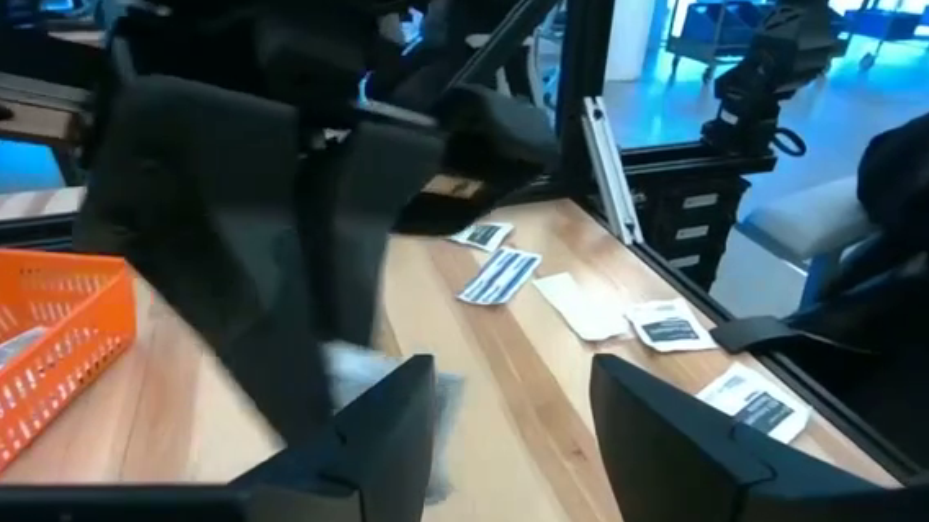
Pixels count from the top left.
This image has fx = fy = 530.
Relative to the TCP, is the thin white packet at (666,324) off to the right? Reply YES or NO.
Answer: YES
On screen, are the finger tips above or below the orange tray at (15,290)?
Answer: below
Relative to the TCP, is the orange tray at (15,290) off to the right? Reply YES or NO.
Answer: NO
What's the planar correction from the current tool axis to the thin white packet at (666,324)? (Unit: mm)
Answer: right by 140 mm / down by 108 mm
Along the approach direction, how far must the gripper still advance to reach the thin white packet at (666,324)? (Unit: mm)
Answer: 275 mm
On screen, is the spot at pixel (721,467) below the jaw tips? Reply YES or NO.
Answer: YES
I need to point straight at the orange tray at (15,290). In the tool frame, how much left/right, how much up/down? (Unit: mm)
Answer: left by 342 mm / down by 76 mm
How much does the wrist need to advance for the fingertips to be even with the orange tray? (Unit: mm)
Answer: 262 mm
